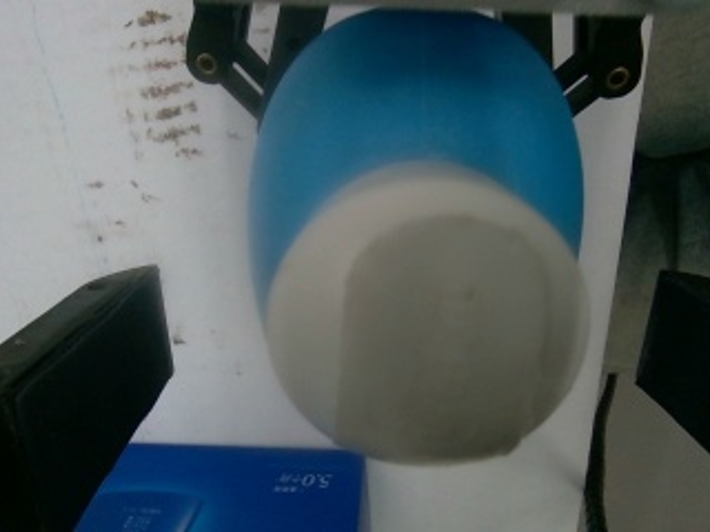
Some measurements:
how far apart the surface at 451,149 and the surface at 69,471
8.0 centimetres.
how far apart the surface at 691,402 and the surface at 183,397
28.8 centimetres.
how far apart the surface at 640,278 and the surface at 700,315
36.8 centimetres.
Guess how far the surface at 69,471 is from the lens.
8.0 centimetres.
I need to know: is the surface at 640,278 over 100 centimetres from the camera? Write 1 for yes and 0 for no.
0
